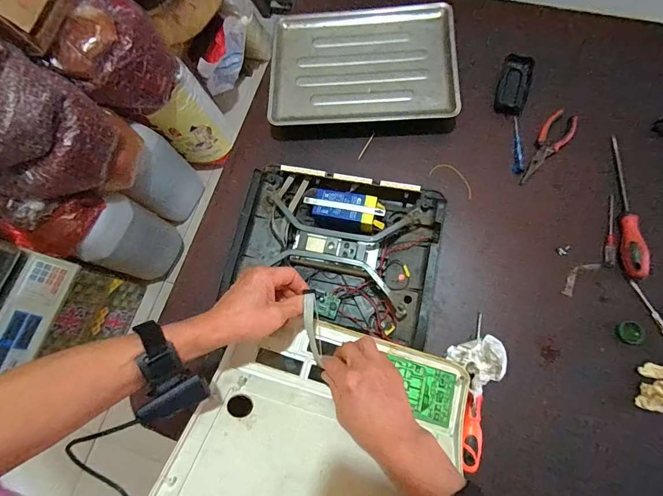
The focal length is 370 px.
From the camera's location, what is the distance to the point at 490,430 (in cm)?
53.4

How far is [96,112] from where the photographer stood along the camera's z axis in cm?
95.1

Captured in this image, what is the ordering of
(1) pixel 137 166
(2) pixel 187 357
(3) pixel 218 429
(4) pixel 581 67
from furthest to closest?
(1) pixel 137 166
(4) pixel 581 67
(3) pixel 218 429
(2) pixel 187 357

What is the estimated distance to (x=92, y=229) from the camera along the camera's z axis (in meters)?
1.048

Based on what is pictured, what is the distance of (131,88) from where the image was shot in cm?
105.4

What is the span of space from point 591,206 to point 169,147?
1.260 m

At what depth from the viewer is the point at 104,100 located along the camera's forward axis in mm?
1033

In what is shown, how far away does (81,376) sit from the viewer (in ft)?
1.060

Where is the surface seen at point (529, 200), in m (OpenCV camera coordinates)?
(0.340, -0.081, 0.634)

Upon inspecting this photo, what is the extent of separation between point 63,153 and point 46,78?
173mm

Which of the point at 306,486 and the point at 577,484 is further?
the point at 577,484

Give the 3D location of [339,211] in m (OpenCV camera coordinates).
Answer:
(0.013, -0.059, 0.592)

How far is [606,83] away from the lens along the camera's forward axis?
644 mm

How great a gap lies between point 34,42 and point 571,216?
1.253m

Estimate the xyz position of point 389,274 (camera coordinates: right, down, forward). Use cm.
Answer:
(9.1, 4.1, 57.9)

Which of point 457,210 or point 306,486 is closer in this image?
point 306,486

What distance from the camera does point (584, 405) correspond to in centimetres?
54.1

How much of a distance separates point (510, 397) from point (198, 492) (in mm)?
437

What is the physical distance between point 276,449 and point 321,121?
542 mm

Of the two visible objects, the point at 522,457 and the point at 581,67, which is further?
the point at 581,67

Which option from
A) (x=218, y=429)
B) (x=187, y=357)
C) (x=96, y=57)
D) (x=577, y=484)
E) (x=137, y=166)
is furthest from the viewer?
(x=137, y=166)

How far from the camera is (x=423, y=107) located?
663mm

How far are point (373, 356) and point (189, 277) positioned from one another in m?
0.375
